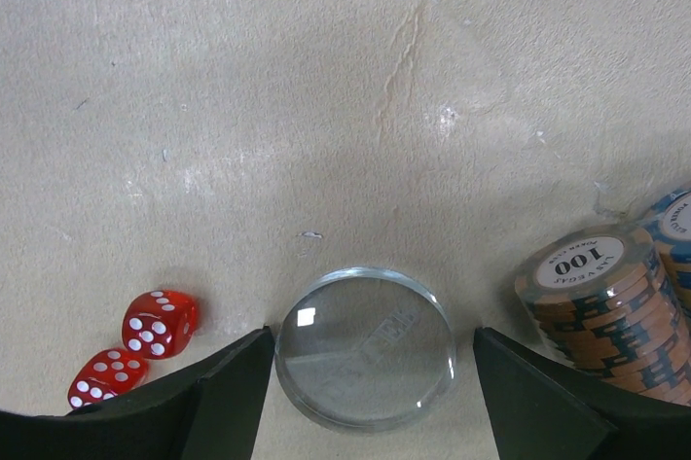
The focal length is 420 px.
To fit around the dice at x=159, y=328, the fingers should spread 2 cm.
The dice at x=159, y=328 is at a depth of 13 cm.
